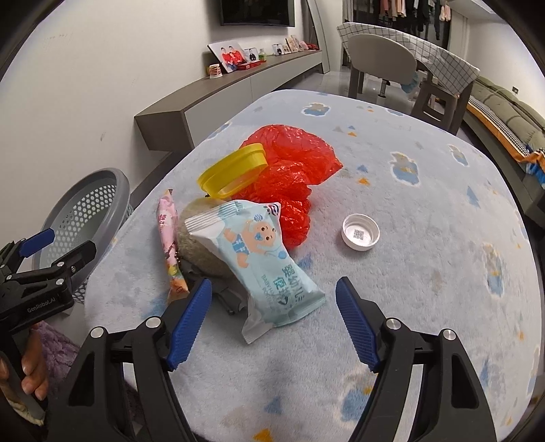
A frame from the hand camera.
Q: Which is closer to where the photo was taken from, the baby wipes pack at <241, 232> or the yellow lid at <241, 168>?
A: Should be the baby wipes pack.
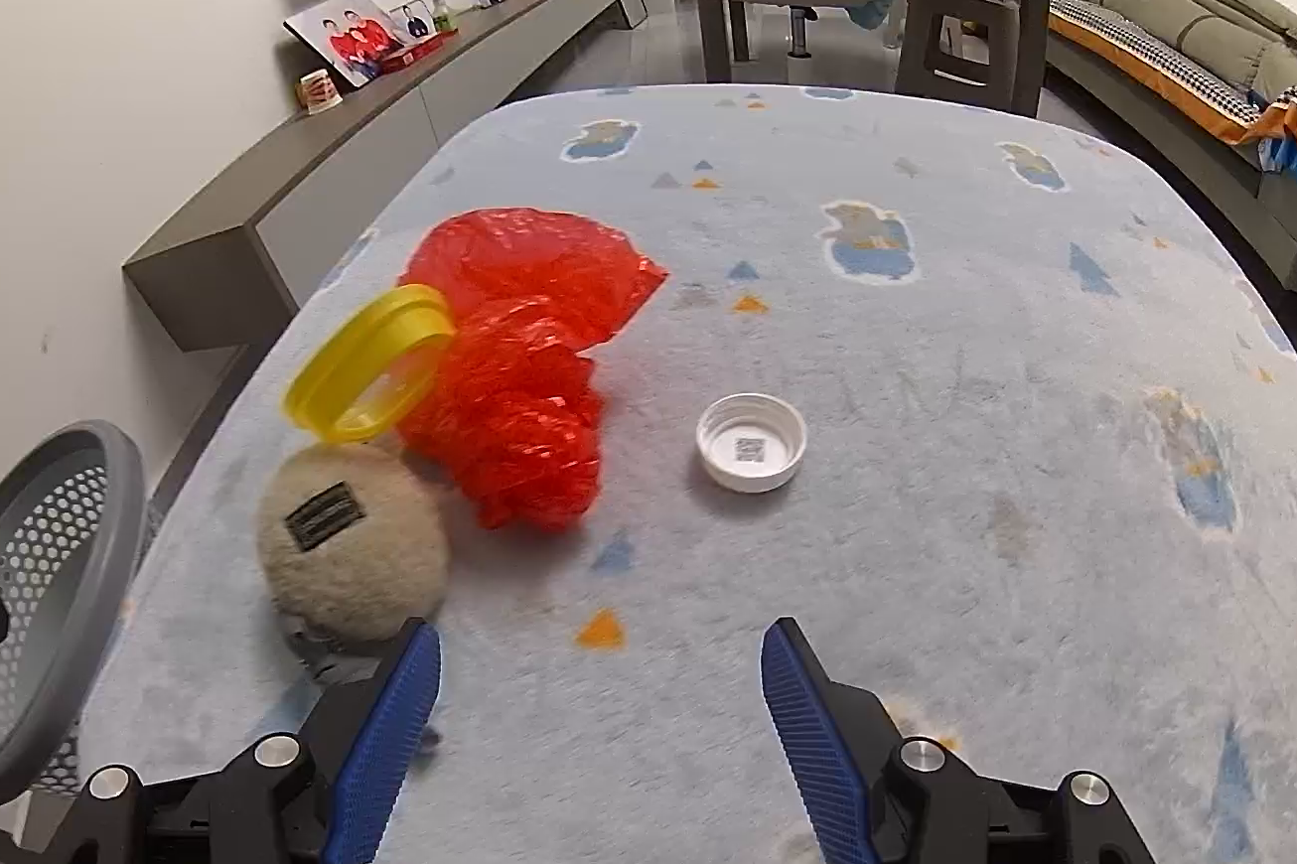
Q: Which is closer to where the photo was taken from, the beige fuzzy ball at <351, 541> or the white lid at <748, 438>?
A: Should be the beige fuzzy ball.
